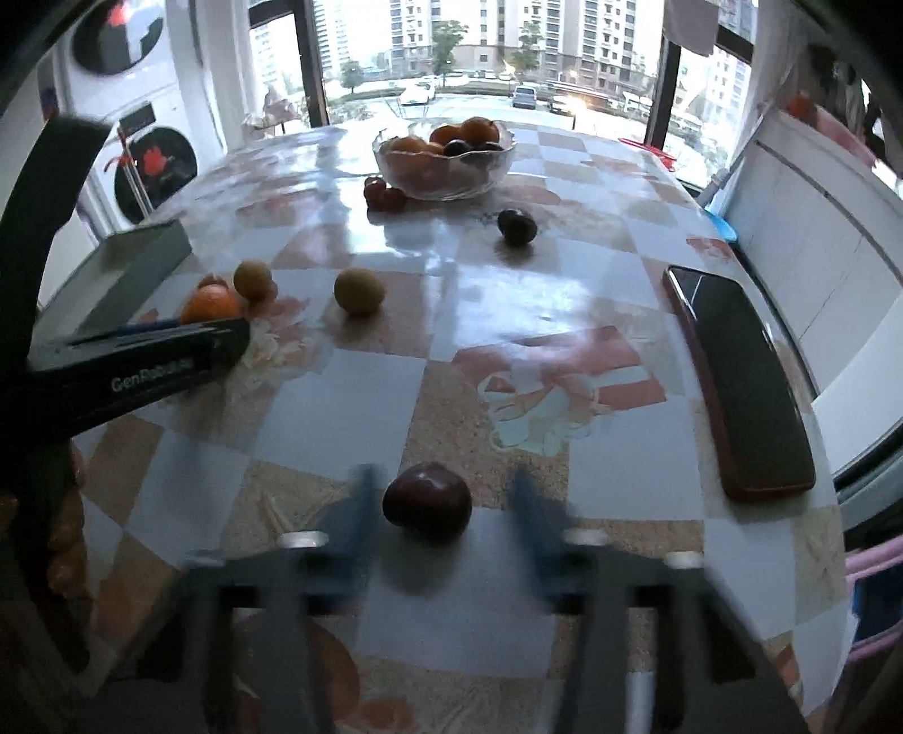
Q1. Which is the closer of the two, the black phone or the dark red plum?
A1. The dark red plum

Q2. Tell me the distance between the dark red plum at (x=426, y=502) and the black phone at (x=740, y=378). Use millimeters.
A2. 174 mm

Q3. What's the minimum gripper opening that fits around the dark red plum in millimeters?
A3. 28 mm

